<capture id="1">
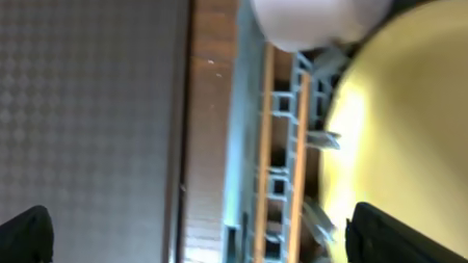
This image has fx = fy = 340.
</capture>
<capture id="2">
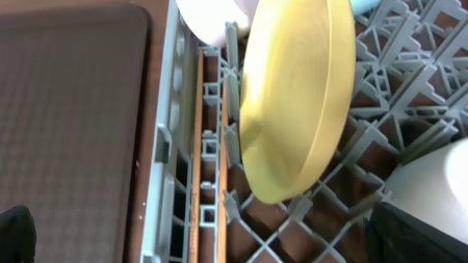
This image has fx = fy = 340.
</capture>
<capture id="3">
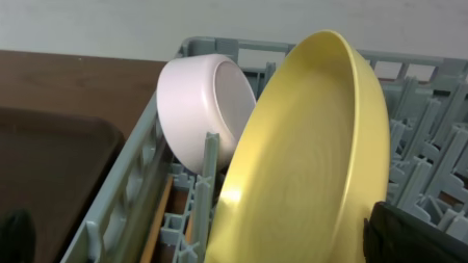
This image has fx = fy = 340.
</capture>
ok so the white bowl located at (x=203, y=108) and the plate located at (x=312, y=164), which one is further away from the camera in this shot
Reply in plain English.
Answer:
I think the white bowl.
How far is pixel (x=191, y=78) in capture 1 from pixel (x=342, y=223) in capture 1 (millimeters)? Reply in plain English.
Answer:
Around 166 millimetres, point to point.
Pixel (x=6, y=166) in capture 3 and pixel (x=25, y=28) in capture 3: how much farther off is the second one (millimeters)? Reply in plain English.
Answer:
The gap is 223 millimetres.
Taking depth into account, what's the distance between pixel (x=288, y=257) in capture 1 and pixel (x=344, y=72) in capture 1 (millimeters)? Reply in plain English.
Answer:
My estimate is 148 millimetres.
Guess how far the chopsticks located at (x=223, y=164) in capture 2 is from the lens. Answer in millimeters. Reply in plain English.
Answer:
Approximately 335 millimetres.
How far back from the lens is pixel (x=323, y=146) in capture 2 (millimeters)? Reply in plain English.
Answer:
Roughly 192 millimetres from the viewpoint.
